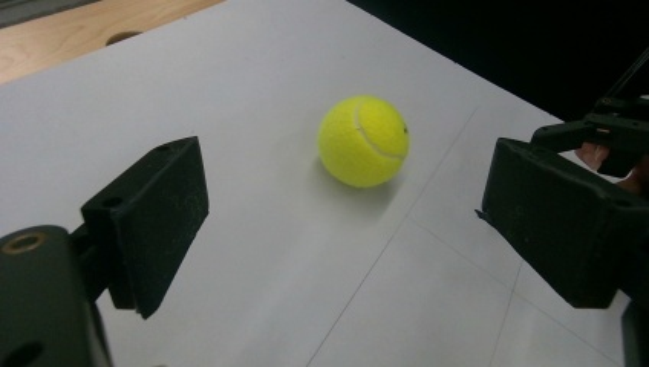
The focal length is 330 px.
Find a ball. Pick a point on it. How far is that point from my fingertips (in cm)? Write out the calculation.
Where the fingertips would meet: pixel (338, 169), depth ≈ 10.8 cm
Ball: pixel (363, 141), depth ≈ 21.8 cm
Ahead = object depth − fingertip depth = 21.8 − 10.8 = 11.0 cm
Right of the fingertips ≈ 2.1 cm
Down from the fingertips ≈ -2.3 cm
Total distance = √(ahead² + right² + down²) = √(11.0² + 2.1² + (-2.3)²) = 11.4 cm
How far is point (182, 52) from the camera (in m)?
0.317
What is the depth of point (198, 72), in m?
0.305
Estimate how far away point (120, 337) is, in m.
0.173
